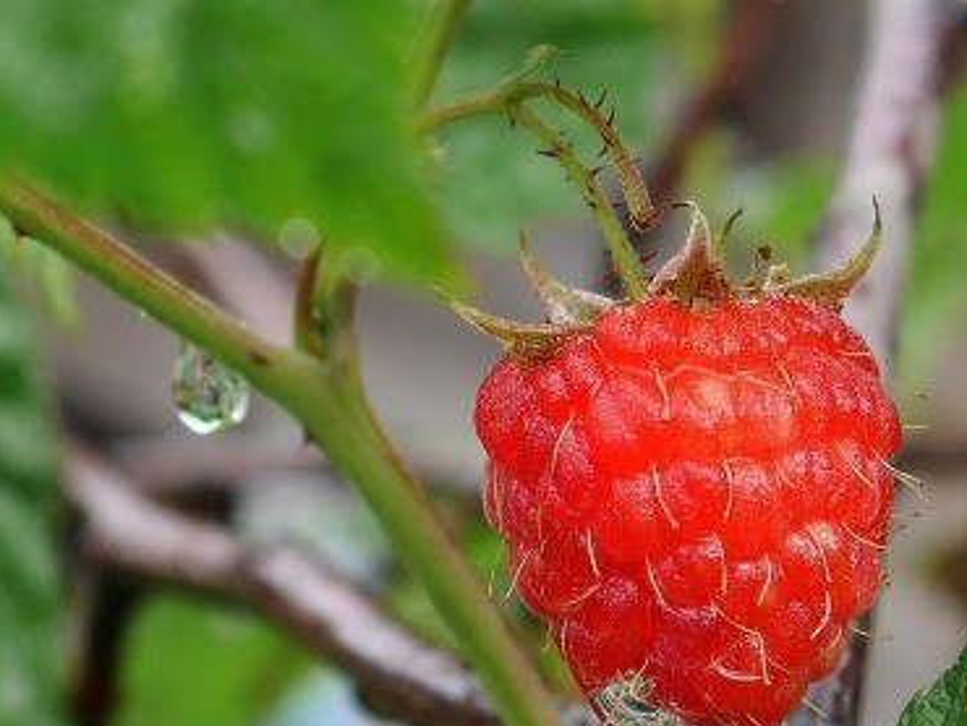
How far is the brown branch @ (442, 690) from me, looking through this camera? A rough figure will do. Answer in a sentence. I'd estimate 15 centimeters.
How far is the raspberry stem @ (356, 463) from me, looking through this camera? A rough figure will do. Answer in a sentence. I'd estimate 14 centimeters.
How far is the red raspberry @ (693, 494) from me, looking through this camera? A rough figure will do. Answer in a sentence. I'd estimate 13 centimeters.
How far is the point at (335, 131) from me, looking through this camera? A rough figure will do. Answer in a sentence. I'd estimate 9 centimeters.
